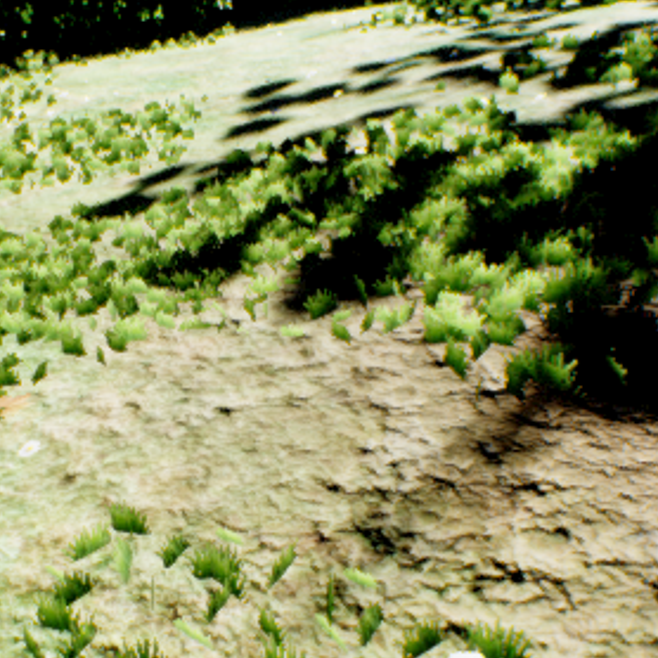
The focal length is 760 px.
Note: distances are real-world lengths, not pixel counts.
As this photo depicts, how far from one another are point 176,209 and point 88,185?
1.05 meters

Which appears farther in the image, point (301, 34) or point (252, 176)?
point (301, 34)

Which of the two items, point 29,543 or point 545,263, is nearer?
point 29,543

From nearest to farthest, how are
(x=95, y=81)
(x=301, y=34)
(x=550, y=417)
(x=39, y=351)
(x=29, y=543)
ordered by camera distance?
(x=29, y=543), (x=550, y=417), (x=39, y=351), (x=95, y=81), (x=301, y=34)

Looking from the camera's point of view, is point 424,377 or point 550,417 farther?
point 424,377

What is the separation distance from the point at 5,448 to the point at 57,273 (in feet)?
4.08

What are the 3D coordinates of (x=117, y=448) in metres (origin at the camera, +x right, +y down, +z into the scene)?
(-0.56, 0.31, 1.90)

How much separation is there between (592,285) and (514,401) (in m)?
0.60

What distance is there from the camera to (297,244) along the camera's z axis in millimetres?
3033

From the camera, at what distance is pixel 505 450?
5.96 feet

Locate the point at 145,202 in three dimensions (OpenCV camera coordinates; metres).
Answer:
(-0.98, -0.66, 3.98)

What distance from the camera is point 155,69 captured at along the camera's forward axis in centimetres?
736

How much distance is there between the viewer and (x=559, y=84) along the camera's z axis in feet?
15.0

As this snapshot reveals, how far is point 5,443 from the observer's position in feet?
6.45

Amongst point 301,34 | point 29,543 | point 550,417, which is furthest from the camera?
point 301,34

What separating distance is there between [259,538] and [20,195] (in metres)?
3.60

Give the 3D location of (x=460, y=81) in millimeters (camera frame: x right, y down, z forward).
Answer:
(723, -1450, 5001)

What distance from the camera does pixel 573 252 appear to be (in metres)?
2.70

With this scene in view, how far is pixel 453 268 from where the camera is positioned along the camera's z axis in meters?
2.48

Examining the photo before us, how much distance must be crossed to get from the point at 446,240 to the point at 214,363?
0.95 m

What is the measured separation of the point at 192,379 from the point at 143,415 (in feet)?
0.73

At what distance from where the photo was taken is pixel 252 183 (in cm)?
376

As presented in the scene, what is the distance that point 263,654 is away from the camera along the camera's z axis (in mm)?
1273
